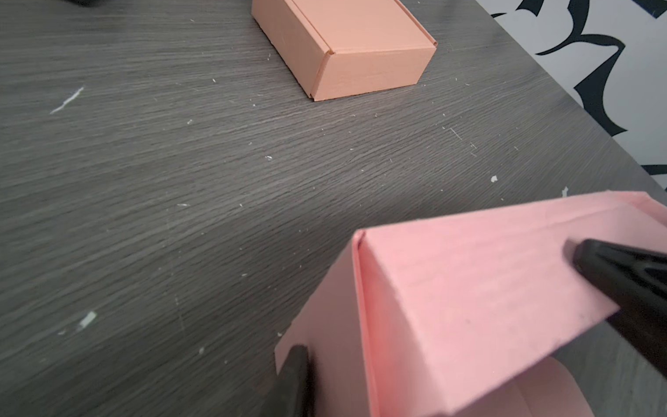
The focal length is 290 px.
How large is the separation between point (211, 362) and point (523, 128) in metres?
0.414

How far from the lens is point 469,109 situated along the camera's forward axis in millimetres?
341

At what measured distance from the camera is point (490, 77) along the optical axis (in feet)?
1.349

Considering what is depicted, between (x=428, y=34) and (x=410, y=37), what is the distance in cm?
3.2

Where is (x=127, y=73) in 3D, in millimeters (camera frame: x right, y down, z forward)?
(-132, -81, 185)

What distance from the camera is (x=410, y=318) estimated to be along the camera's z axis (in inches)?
2.41

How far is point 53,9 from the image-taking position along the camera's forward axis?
0.185 meters

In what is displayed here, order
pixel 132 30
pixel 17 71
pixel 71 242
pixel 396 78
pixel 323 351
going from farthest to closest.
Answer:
pixel 396 78, pixel 132 30, pixel 17 71, pixel 71 242, pixel 323 351

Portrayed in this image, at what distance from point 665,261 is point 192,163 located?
0.207m

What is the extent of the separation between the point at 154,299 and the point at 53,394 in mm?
41

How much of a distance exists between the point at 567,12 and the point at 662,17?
13.0 centimetres

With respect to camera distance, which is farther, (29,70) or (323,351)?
(29,70)

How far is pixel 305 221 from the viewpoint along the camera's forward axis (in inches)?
7.36

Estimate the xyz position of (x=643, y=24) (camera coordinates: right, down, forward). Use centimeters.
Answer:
(50.6, -28.0, 46.3)

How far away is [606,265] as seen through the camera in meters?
0.089

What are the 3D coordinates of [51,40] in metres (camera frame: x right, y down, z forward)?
(-0.171, -0.095, 0.175)

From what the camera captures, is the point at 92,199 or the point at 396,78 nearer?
the point at 92,199

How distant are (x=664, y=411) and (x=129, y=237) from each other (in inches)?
15.26

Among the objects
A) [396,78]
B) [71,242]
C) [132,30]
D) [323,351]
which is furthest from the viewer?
[396,78]

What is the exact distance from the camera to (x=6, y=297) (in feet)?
0.389

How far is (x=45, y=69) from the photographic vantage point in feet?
0.543

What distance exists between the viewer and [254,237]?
169 mm

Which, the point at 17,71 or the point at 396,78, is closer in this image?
the point at 17,71
